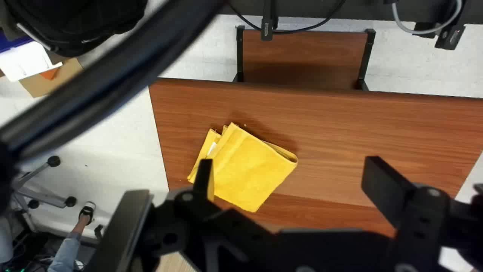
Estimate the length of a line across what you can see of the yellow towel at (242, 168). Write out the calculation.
Physical size ≈ 17.5 cm
Endpoints: (201, 147), (277, 186)
Size in the image = sqrt((277 - 201)^2 + (186 - 147)^2) = 85 px
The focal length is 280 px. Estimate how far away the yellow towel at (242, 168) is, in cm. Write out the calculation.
Distance from the camera = focal length * physical size / size in the image = 280 * 17.5 / 85 = 57.6 cm
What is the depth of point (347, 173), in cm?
54.3
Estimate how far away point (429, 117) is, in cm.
44.9
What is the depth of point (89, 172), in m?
1.842
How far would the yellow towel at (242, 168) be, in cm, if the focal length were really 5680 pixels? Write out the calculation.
Distance from the camera = focal length * physical size / size in the image = 5680 * 17.5 / 85 = 1169.4 cm
